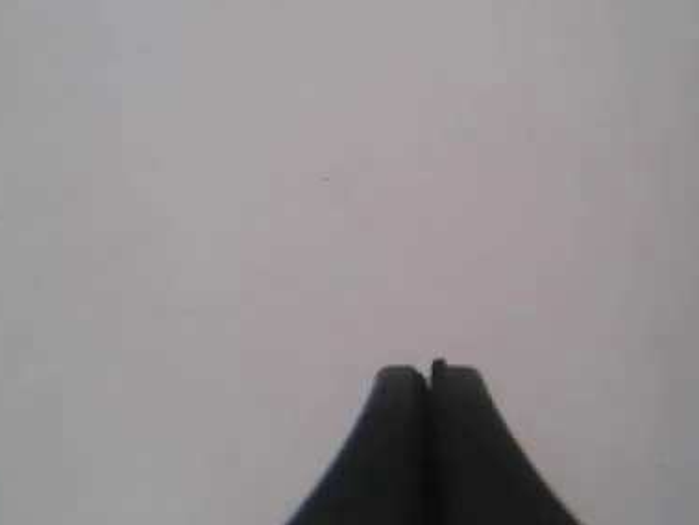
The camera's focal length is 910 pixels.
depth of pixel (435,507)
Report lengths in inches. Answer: 3.6 in
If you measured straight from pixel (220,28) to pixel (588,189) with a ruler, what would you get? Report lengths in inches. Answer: 7.4 in
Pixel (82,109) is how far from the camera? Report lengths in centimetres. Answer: 40.6 cm
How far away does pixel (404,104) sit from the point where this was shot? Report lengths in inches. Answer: 15.4 in
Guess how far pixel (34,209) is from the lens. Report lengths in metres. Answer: 0.378 m
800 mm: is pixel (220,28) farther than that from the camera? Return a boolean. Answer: False
